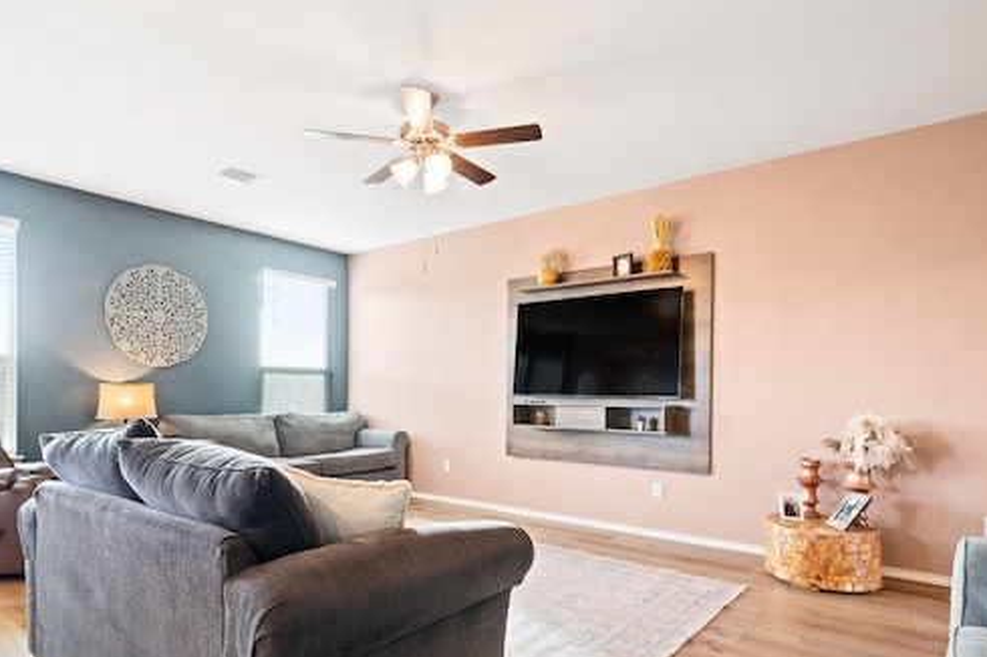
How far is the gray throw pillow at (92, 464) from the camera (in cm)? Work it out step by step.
Edges: (40, 438), (158, 437)
True size ≈ 39.5 cm
Size in the image = √((158 - 40)² + (438 - 437)²) = 118 px
Focal length ≈ 580 px
Depth = focal length × true size / size in the image = 580 × 39.5 / 118 = 194.2 cm
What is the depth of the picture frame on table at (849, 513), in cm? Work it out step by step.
Edges: (864, 492), (837, 529)
True size ≈ 26.8 cm
Size in the image = √((864 - 837)² + (529 - 492)²) = 46 px
Depth = focal length × true size / size in the image = 580 × 26.8 / 46 = 337.9 cm
